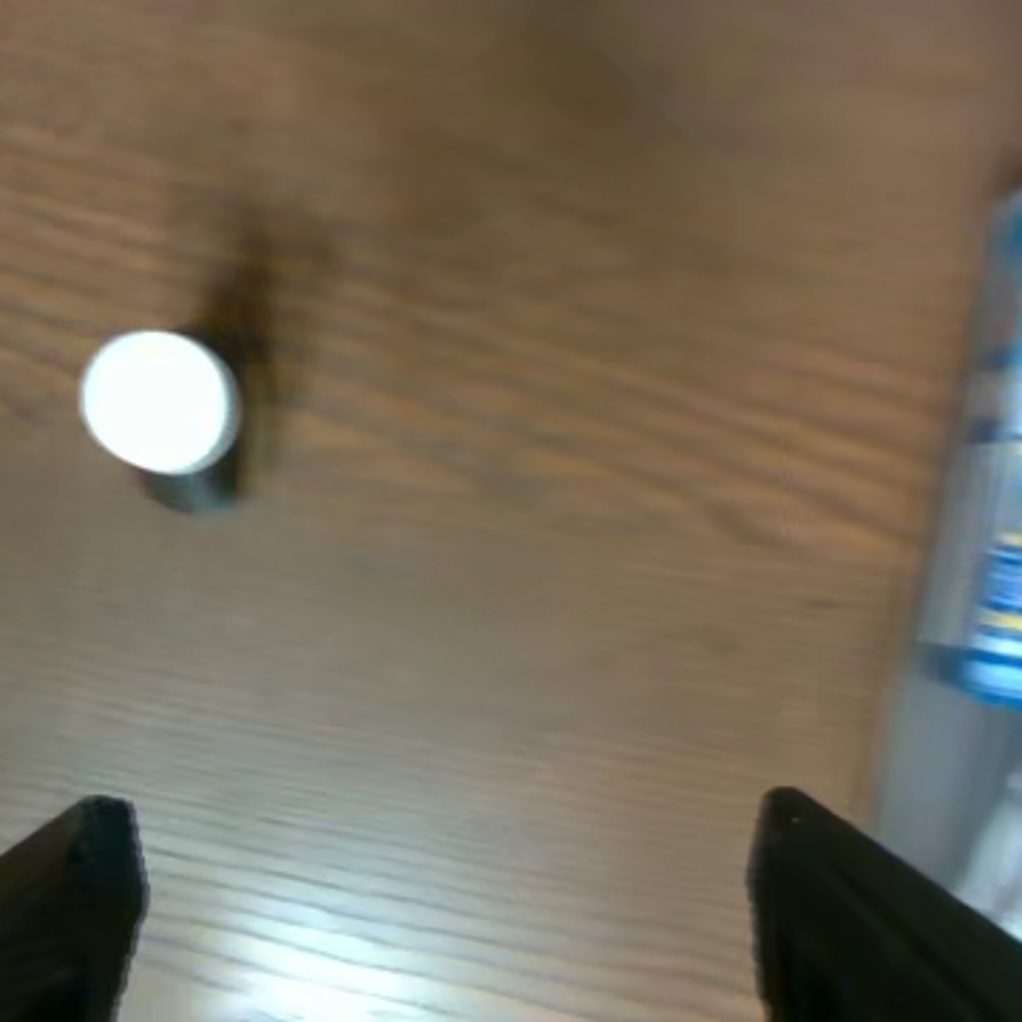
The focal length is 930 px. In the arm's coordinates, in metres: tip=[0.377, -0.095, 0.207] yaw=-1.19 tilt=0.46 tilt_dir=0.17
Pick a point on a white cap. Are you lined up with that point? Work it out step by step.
White cap: at (163, 396)
Going straight down, the gripper lands at: (347, 608)
Error right in the image ~ -0.044 m
Error up in the image ~ 0.057 m
Image right, in the arm's axes = (cos(yaw), sin(yaw)) = (cos(-1.19), sin(-1.19)) = (0.372, -0.928)
Image up, in the arm's axes = (-sin(yaw), cos(yaw)) = (0.928, 0.372)
Move = error right * image right + error up * image up = -0.044 * (0.372, -0.928) + 0.057 * (0.928, 0.372) = (0.037, 0.062) m
Goal = tip + move = (0.377, -0.095) + (0.037, 0.062) = (0.414, -0.033) m
Distance to move = sqrt(0.037**2 + 0.062**2) = 0.072 m
Lined up (within 0.02 m)? 0.072 >= 0.02, so no
